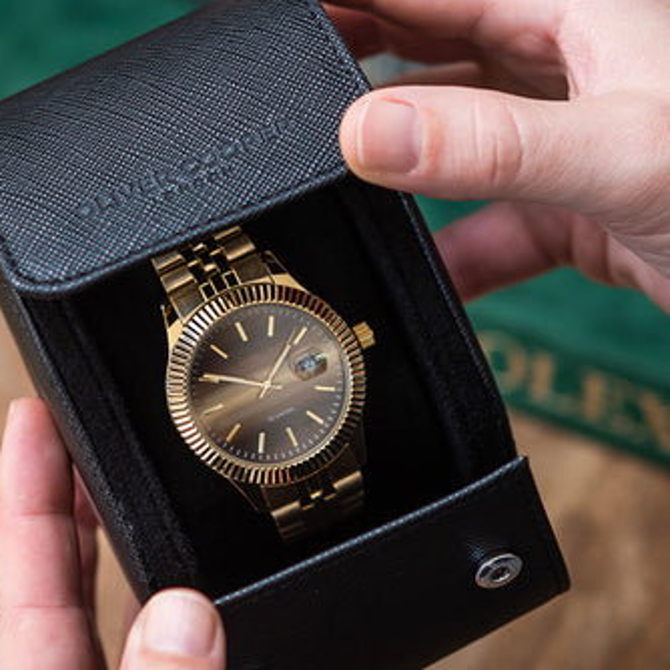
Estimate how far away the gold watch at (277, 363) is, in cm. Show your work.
Edge pixels: (279, 261), (281, 537)
Physical size ≈ 5.2 cm
Size in pixels = sqrt((281 - 279)^2 + (537 - 261)^2) = 276 px
Focal length ≈ 2390 px
Depth = focal length * physical size / size in pixels = 2390 * 5.2 / 276 = 45.0 cm
